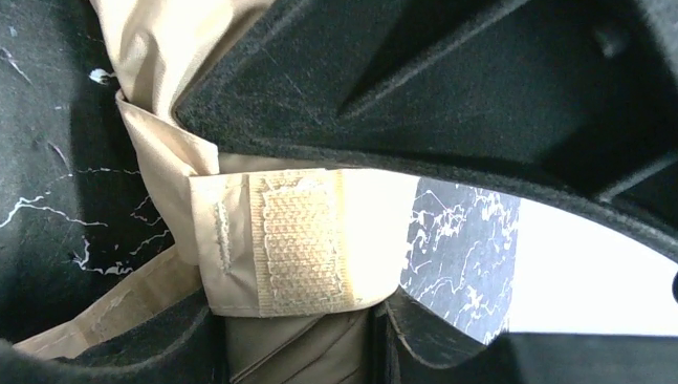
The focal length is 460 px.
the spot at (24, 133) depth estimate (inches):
3.7
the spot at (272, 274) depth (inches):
3.9
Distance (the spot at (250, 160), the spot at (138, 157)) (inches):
1.1
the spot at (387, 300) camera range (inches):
4.1
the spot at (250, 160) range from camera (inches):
3.8
